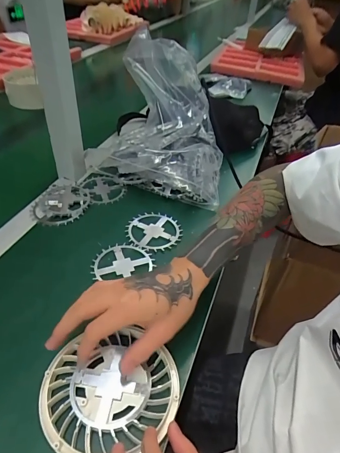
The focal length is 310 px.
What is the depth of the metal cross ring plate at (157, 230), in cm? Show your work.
Opposite edges: (126, 231), (182, 231)
True span ≈ 8.7 cm
Apparent span = 182 - 126 = 56 px
Distance = focal length * true span / apparent span = 310 * 8.7 / 56 = 48.2 cm
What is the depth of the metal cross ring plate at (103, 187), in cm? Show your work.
Opposite edges: (81, 186), (124, 186)
True span ≈ 8.1 cm
Apparent span = 124 - 81 = 43 px
Distance = focal length * true span / apparent span = 310 * 8.1 / 43 = 58.4 cm
